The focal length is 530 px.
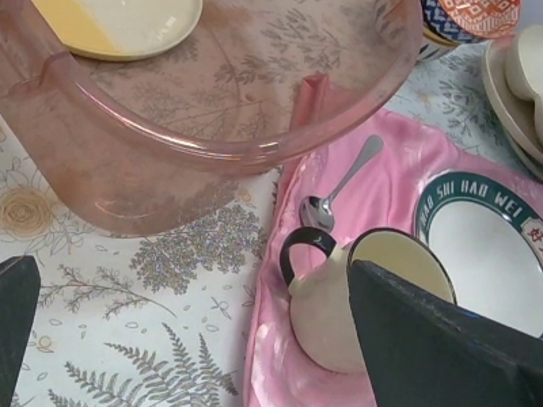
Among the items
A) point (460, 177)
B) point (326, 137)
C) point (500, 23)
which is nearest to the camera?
point (326, 137)

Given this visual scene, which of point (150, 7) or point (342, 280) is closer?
point (342, 280)

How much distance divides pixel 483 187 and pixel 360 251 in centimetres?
26.9

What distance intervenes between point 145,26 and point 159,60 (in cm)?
3.2

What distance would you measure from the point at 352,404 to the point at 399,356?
0.986 ft

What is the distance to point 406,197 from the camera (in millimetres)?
524

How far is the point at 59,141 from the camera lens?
30.6 centimetres

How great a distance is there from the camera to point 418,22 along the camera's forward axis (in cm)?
39.5

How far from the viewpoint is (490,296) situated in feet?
1.73

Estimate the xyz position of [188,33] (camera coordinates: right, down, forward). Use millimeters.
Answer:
(-78, -158, 489)

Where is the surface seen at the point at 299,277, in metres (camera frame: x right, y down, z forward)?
(0.020, 0.055, 0.405)

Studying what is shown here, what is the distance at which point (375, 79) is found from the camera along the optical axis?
350 millimetres

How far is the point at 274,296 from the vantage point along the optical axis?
15.77 inches

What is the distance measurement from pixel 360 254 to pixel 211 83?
0.22 m

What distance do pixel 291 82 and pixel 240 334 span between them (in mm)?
272

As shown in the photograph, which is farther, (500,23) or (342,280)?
(500,23)

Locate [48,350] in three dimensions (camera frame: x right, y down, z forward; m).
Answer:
(-0.141, 0.093, 0.320)

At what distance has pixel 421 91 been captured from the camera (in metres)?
0.65

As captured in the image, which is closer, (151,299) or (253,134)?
(151,299)

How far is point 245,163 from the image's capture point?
26.0cm

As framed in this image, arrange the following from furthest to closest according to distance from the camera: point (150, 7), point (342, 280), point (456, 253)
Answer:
point (456, 253) > point (150, 7) > point (342, 280)

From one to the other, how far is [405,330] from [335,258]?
0.25 m

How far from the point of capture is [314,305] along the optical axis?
1.250ft
